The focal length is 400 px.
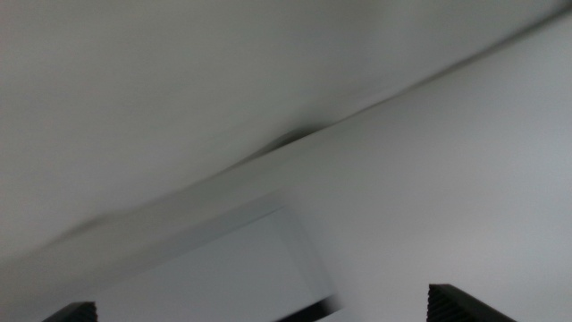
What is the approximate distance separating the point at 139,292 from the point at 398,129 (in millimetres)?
253

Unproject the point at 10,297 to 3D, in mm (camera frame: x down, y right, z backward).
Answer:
(111, -232, -334)

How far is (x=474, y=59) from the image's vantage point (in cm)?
36.4

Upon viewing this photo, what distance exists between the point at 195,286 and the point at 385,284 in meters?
0.149

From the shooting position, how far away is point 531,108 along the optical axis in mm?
344

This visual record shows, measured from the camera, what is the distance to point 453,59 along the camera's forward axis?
1.197 ft

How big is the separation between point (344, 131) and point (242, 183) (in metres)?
0.099

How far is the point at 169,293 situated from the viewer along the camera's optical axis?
0.320m

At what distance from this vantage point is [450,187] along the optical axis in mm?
332

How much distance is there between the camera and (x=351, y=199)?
0.339 meters

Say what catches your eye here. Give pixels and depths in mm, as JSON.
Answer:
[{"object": "panel", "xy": [223, 267], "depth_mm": 324}]

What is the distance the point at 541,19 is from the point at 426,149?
0.165 meters

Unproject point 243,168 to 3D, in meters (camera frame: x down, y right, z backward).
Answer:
(0.005, -0.040, -0.346)

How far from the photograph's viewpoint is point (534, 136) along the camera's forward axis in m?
0.337

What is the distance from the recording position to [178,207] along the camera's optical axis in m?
0.345
